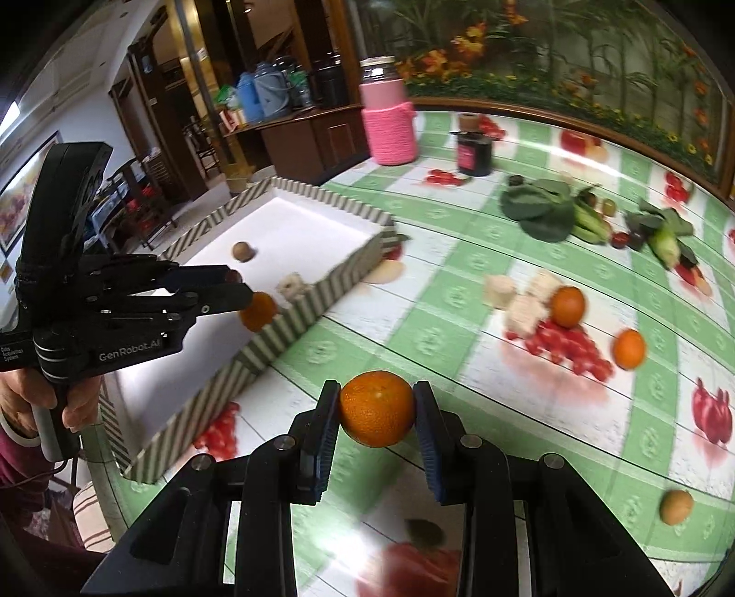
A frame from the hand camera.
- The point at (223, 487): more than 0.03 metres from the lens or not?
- yes
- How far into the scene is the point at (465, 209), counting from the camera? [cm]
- approximately 30.2 centimetres
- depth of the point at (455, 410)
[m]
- approximately 0.167 metres
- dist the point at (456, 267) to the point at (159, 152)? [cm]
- approximately 398.4 centimetres
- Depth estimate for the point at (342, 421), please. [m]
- approximately 0.109 metres
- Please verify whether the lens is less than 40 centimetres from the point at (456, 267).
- yes
